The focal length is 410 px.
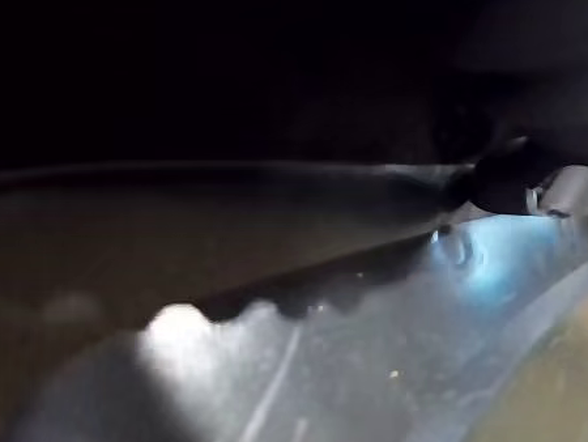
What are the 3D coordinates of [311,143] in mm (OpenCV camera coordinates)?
(4, -17, 92)

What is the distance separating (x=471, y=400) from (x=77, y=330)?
86 mm

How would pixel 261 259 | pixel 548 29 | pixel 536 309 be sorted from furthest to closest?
pixel 536 309, pixel 261 259, pixel 548 29

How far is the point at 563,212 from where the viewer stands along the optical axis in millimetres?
96

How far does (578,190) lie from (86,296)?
0.331 feet

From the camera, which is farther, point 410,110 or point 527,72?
point 410,110

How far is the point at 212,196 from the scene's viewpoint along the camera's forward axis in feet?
0.271

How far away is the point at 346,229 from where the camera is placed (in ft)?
0.328

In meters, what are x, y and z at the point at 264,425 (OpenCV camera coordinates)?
(-0.005, 0.037, 0.072)

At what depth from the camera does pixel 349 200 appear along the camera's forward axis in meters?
0.101

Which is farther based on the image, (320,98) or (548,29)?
(320,98)

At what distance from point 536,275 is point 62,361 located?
5.22 inches

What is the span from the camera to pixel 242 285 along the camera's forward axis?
0.083 m

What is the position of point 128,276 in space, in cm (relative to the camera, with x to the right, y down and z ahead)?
(-2.7, 0.9, 7.1)

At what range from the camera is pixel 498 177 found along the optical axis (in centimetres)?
10.0

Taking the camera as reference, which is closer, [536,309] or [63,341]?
[63,341]

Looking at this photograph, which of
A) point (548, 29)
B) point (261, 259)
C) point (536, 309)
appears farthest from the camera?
point (536, 309)

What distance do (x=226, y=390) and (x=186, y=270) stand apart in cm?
2.3

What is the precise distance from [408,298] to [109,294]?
0.068 meters

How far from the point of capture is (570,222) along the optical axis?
0.151m

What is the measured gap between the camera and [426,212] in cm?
11.1

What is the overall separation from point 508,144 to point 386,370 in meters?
0.059

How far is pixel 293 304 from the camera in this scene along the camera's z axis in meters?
0.088
